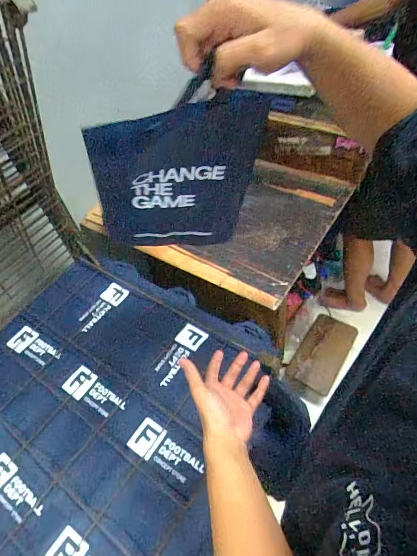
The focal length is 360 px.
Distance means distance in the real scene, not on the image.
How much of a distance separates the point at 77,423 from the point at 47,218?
0.477 m

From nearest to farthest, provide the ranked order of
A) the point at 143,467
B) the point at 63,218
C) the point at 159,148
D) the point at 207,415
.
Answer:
the point at 207,415
the point at 159,148
the point at 143,467
the point at 63,218

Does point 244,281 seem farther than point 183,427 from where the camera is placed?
Yes

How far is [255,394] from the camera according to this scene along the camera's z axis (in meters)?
0.528

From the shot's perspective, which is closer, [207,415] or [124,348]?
[207,415]

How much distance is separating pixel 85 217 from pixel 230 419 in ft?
3.114

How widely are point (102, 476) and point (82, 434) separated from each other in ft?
0.302

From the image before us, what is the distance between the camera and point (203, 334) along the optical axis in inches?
31.97

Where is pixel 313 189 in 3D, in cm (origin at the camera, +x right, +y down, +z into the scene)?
(31.9, -27.1, 109.5)

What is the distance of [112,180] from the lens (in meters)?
0.552

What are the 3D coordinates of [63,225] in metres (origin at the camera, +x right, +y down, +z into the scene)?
(-0.372, -0.136, 0.925)

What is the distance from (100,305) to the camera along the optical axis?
0.916 metres

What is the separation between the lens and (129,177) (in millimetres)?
551

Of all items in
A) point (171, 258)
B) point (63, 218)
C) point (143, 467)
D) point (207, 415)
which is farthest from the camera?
point (171, 258)

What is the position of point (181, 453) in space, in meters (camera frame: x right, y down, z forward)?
(-0.051, 0.324, 0.663)

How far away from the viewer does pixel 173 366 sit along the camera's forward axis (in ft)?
2.525

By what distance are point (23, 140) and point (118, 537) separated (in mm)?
704

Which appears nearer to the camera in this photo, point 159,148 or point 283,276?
point 159,148

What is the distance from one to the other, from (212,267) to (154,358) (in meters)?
0.304

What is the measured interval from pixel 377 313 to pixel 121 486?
1.393 m

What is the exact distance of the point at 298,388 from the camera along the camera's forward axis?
4.679ft

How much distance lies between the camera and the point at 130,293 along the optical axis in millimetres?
930

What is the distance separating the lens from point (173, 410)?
0.714m
